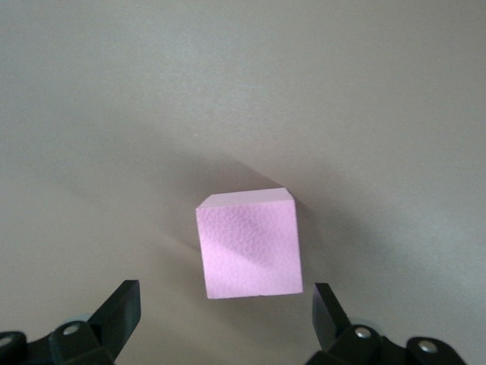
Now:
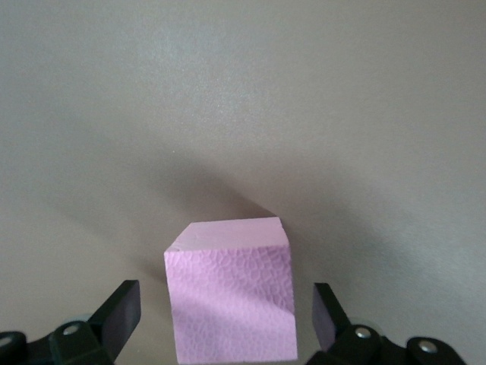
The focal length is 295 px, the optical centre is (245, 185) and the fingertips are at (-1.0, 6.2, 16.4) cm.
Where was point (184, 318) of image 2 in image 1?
[212, 260]
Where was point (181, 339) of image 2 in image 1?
[209, 278]
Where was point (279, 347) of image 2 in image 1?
[287, 283]
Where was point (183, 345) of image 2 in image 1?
[211, 283]
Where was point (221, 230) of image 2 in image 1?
[238, 196]
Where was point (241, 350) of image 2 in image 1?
[257, 286]
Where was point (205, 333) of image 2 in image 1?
[228, 272]
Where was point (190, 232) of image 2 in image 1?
[213, 198]
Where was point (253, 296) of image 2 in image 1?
[266, 242]
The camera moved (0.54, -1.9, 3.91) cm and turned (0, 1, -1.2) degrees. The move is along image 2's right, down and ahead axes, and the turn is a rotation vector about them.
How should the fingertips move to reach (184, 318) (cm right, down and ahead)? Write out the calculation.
Match in image 1: (212, 260)
Lens distortion: small
Corrected for the turn = (212, 260) rotated by (0, -1, 1.2) degrees = (205, 259)
Shift in y = 259 − 318 = -59 px
Pixels from centre = 259 − 185 = 74 px
Depth = (focal length × move down − pixels from centre × move ahead) ÷ shift = (295 × (-1.9) − 74 × 3.91) ÷ (-59) = (-560.5 − 289.34) ÷ (-59) = -849.84 ÷ (-59) = 14.4 cm
Right of the camera = (x − centre x) × depth ÷ focal length = (184 − 245) × 14.4 ÷ 295 = -3.0 cm
Down from the camera = (y − centre y) × depth ÷ focal length = (318 − 185) × 14.4 ÷ 295 = 6.5 cm
From the fingertips = (right, down, depth) − fingertips = (-3.0, 6.5, 14.4) − (-1.0, 6.2, 16.4) = (-2.0, 0.3, -2.0) cm
Is that point where the fingertips would close? yes
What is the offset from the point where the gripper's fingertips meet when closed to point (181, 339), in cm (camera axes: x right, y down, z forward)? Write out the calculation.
Match in image 1: (209, 278)
Lens distortion: small
Corrected for the turn = (209, 278) rotated by (0, -1, 1.2) degrees = (202, 277)
Shift in y = 277 − 339 = -62 px
Pixels from centre = 277 − 185 = 92 px
Depth = (focal length × move down − pixels from centre × move ahead) ÷ shift = (295 × (-1.9) − 92 × 3.91) ÷ (-62) = (-560.5 − 359.72) ÷ (-62) = -920.22 ÷ (-62) = 14.8 cm
Right of the camera = (x − centre x) × depth ÷ focal length = (181 − 245) × 14.8 ÷ 295 = -3.2 cm
Down from the camera = (y − centre y) × depth ÷ focal length = (339 − 185) × 14.8 ÷ 295 = 7.7 cm
From the fingertips = (right, down, depth) − fingertips = (-3.2, 7.7, 14.8) − (-1.0, 6.2, 16.4) = (-2.2, 1.5, -1.6) cm
Is that point where the fingertips would close? maybe
